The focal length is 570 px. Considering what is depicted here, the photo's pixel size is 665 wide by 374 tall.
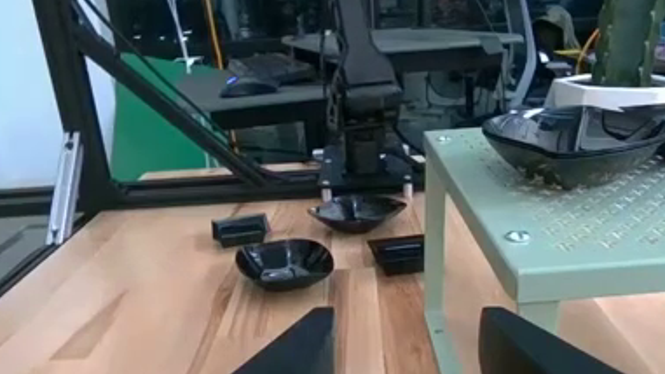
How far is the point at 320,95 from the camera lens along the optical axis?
3.804ft

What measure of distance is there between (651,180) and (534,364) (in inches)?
8.85

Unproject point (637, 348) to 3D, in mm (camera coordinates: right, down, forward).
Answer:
(215, 113, 385)

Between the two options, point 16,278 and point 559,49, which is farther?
point 559,49

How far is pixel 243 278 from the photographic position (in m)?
0.539

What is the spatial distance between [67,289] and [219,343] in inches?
8.07

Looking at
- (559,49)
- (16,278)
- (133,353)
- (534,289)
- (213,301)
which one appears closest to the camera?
(534,289)

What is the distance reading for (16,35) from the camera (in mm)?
3038

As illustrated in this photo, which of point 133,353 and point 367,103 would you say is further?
point 367,103

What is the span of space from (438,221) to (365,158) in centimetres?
34.7

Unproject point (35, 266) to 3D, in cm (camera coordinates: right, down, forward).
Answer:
(-31.6, 8.5, 61.3)

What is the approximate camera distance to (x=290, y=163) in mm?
914

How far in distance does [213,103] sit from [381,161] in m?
0.523

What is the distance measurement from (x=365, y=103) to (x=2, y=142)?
282.8cm

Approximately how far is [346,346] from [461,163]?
0.177 m

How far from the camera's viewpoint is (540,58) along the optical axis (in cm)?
285.6

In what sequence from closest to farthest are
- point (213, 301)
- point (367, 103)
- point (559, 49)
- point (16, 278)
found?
1. point (213, 301)
2. point (16, 278)
3. point (367, 103)
4. point (559, 49)

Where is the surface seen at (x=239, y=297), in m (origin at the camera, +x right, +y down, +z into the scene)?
(-0.082, 0.099, 0.504)

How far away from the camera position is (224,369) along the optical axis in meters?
0.402

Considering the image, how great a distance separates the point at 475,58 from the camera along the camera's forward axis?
4.470 feet

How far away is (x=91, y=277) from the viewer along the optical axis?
572 mm

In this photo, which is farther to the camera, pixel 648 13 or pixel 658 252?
pixel 648 13

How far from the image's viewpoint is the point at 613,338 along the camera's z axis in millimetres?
399
